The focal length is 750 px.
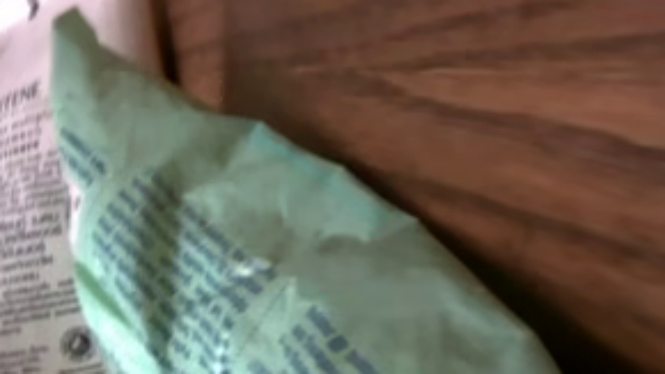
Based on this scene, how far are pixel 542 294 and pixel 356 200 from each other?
0.029 m

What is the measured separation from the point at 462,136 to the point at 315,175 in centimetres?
2.5

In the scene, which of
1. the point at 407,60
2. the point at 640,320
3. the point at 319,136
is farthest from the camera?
the point at 319,136

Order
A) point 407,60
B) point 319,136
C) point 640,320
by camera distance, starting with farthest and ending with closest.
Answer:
1. point 319,136
2. point 407,60
3. point 640,320

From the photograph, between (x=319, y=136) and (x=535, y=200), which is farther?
(x=319, y=136)

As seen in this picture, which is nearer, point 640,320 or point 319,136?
point 640,320

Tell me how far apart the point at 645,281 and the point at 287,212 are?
49 mm

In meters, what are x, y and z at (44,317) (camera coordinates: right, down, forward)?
(-0.061, 0.028, 0.160)

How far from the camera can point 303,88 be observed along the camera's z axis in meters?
0.115

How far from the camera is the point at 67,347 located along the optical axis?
159 millimetres

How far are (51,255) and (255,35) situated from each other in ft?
0.231

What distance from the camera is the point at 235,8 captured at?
0.138 m

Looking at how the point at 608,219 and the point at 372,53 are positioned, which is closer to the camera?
the point at 608,219

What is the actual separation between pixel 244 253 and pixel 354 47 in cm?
3.1

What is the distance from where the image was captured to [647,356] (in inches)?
2.33

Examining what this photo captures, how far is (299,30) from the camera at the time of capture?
0.115 m

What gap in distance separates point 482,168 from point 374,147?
0.023m

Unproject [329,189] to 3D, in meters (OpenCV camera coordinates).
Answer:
(0.000, 0.000, 0.096)

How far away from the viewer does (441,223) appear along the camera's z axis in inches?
3.36

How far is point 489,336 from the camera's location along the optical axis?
7.0 cm

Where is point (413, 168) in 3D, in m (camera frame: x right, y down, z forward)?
(0.010, -0.002, 0.090)

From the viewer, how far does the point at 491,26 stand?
7.4 centimetres

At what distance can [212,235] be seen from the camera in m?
0.100
